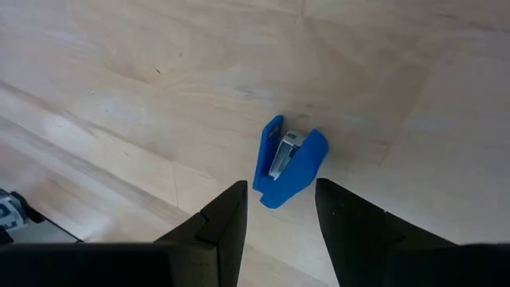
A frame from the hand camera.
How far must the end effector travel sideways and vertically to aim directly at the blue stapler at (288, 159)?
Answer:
0.3 cm right, 1.2 cm up.
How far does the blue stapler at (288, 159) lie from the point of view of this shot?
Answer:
10.7 cm.
